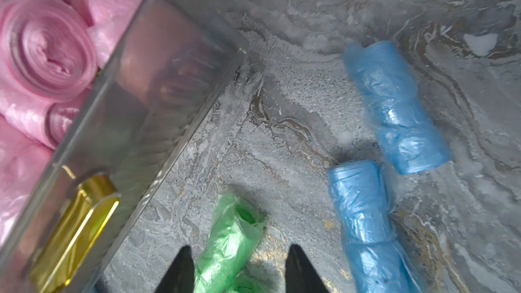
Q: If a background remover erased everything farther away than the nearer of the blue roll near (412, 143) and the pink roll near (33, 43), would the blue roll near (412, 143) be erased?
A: yes
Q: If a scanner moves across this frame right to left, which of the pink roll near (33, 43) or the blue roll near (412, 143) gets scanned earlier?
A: the blue roll
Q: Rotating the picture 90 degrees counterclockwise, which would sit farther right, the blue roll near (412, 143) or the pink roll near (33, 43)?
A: the blue roll
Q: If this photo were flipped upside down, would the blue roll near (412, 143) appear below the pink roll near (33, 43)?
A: no
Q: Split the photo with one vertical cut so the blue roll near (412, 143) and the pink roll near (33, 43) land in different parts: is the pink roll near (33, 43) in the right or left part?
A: left
